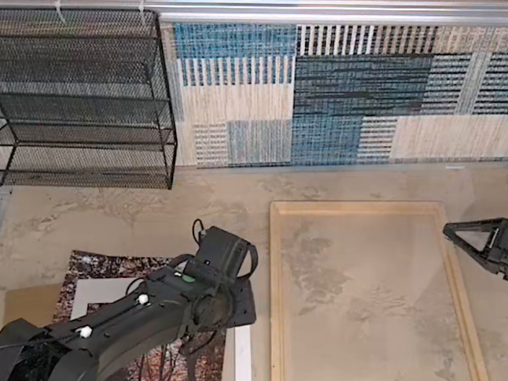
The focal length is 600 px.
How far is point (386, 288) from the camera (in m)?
1.053
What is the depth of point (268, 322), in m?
0.989
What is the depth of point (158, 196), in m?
1.193
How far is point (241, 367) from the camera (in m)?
0.959
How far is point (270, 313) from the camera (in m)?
0.996
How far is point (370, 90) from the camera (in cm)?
114.2
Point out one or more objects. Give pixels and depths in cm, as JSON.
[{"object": "black wire mesh shelf", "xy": [55, 98], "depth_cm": 112.7}]
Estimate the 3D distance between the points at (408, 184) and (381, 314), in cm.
32.1
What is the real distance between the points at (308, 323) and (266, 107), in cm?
42.4
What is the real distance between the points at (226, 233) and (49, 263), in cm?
48.1
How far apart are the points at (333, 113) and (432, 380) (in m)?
0.538
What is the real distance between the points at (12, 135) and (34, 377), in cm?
74.5
